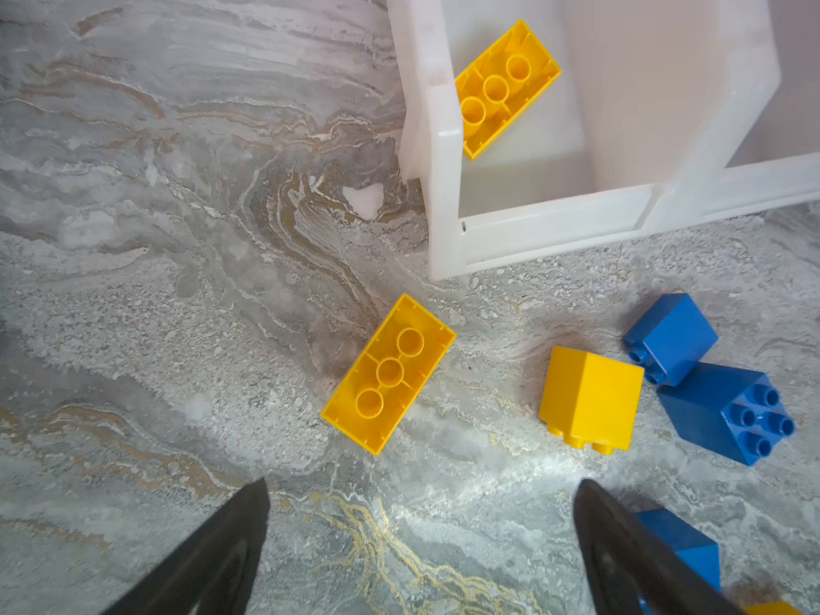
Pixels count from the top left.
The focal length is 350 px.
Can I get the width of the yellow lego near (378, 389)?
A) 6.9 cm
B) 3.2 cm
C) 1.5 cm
B) 3.2 cm

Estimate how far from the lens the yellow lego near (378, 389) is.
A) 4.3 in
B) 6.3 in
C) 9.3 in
B) 6.3 in

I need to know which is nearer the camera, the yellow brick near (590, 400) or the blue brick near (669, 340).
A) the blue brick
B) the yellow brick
B) the yellow brick

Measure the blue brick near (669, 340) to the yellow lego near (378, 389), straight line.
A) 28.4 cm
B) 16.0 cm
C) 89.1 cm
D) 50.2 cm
B) 16.0 cm

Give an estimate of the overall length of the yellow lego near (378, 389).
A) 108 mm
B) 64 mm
B) 64 mm

